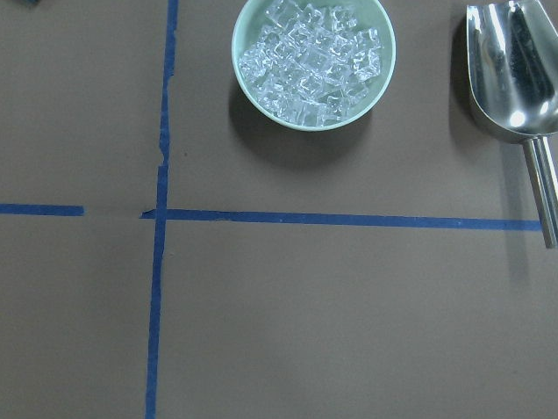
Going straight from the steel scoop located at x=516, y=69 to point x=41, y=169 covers 452mm.
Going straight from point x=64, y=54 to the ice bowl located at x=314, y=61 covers 239mm.
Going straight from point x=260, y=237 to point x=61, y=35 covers 271mm.
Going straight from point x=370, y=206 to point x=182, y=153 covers 186mm.
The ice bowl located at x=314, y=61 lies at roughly 355mm from the camera.
